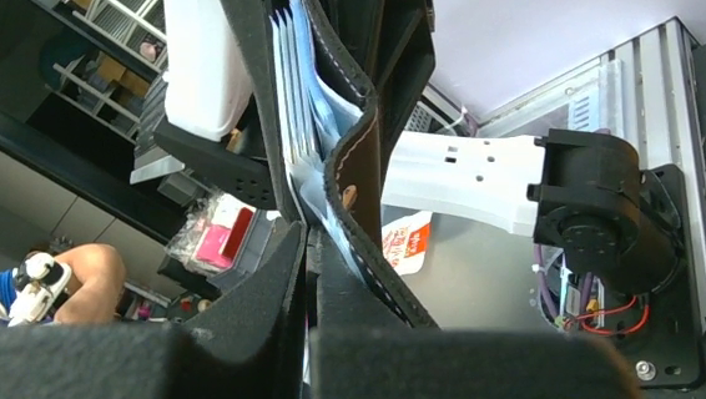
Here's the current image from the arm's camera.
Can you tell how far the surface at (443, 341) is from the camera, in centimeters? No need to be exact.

3 cm.

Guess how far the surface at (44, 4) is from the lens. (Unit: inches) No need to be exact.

154 in.

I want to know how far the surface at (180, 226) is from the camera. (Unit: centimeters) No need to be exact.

435 cm.

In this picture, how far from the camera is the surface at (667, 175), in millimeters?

488 mm.

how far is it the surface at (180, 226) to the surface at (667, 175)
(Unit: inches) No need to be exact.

166 in.

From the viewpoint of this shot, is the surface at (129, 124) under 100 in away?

No.

